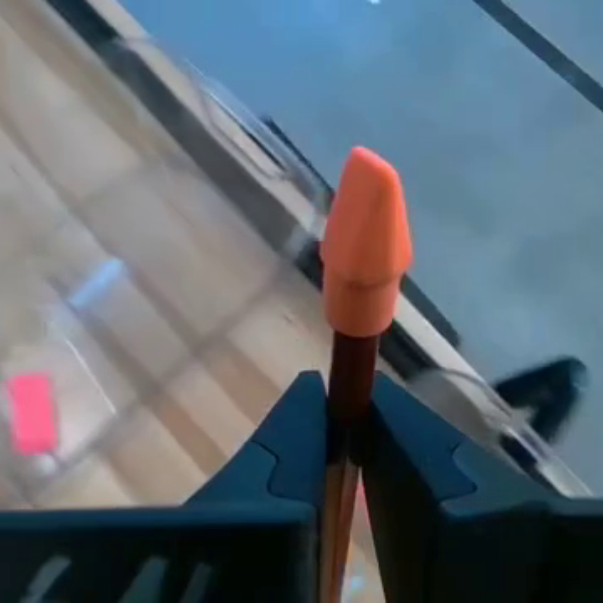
gripper opening for the pink eraser @ (x=34, y=426)	2.7 cm.
the pink eraser @ (x=34, y=426) length	5.1 cm.
estimated 3D distance, the pink eraser @ (x=34, y=426) to the orange-red cap @ (x=369, y=237)	33.4 cm.
closer to viewer the pink eraser @ (x=34, y=426) vs the orange-red cap	The orange-red cap.
